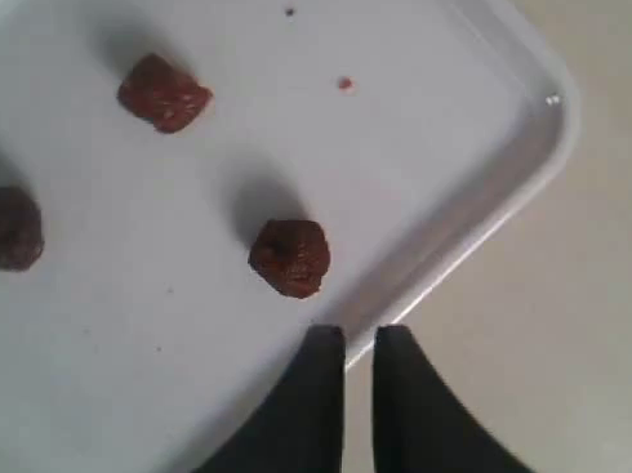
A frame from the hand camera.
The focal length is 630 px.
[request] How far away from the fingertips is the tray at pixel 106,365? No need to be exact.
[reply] 16 centimeters
